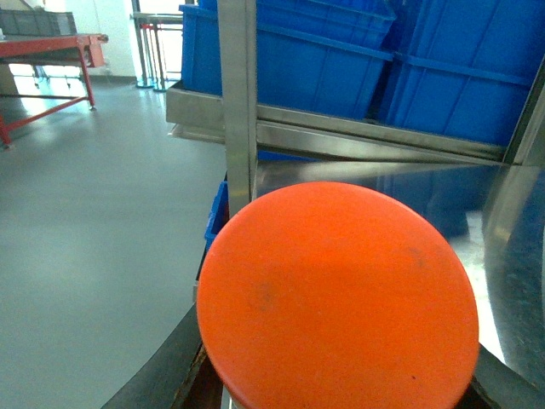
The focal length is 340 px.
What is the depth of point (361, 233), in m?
0.065
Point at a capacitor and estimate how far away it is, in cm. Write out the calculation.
Position in the image: (341, 290)
Endpoints: (197, 295), (473, 295)
Span in pixels = 473 - 197 = 276 px
True span ≈ 5.3 cm
Distance from the camera = focal length · true span / span in pixels = 340 · 5.3 / 276 = 6.5 cm
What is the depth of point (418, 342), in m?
0.060
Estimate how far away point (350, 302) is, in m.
0.062
